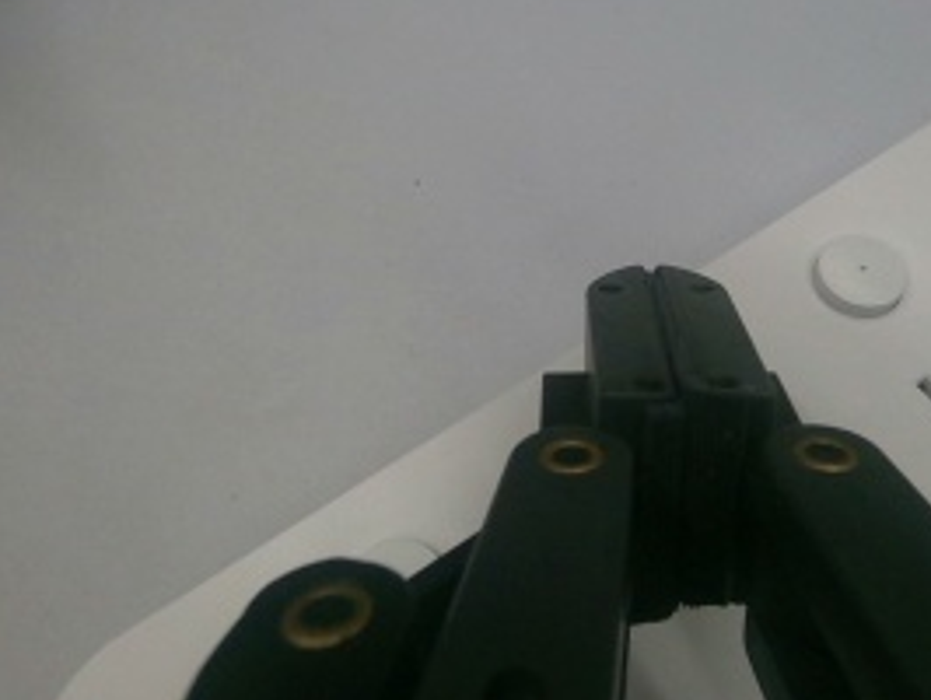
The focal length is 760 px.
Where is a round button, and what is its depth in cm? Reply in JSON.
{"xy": [859, 264], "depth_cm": 12.1}
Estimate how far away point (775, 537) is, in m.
0.069
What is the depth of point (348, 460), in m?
0.140
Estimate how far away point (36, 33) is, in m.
0.209
